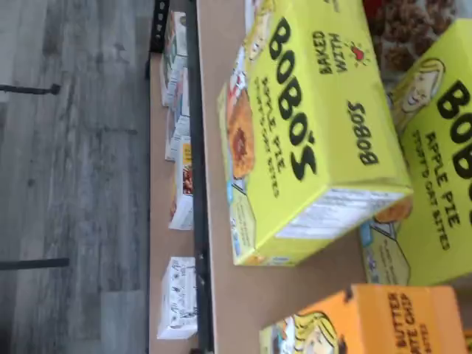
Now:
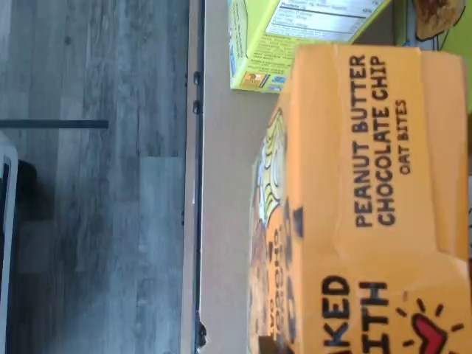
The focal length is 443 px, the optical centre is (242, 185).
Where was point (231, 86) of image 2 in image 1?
[235, 263]
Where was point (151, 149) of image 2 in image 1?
[112, 283]
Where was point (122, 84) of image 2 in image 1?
[83, 221]
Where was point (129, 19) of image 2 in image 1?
[92, 161]
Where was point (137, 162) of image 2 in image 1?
[98, 298]
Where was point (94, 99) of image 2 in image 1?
[55, 237]
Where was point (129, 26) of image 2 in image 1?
[92, 167]
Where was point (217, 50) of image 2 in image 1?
[221, 233]
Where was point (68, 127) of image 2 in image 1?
[27, 267]
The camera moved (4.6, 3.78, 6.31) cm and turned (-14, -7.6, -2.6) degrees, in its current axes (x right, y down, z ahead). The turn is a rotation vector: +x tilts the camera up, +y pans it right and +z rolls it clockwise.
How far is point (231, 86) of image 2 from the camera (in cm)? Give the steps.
Same point in image 1: (235, 263)
Lens distortion: small
Without the rotation = (235, 263) rotated by (14, 7.6, 2.6) degrees = (293, 155)
Shift in y = 155 - 86 = 69 px
Pixels from centre = 155 - 185 = -30 px
Depth = (focal length · move down - pixels from centre · move ahead) / shift = (443 · 3.78 - (-30) · 6.31) / 69 = (1674.54 - (-189.3)) / 69 = 1863.84 / 69 = 27.0 cm
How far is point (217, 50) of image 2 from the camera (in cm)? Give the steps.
Same point in image 1: (221, 233)
Lens distortion: small
Without the rotation = (221, 233) rotated by (14, 7.6, 2.6) degrees = (280, 124)
Shift in y = 124 - 50 = 74 px
Pixels from centre = 124 - 185 = -61 px
Depth = (focal length · move down - pixels from centre · move ahead) / shift = (443 · 3.78 - (-61) · 6.31) / 74 = (1674.54 - (-384.91)) / 74 = 2059.45 / 74 = 27.8 cm
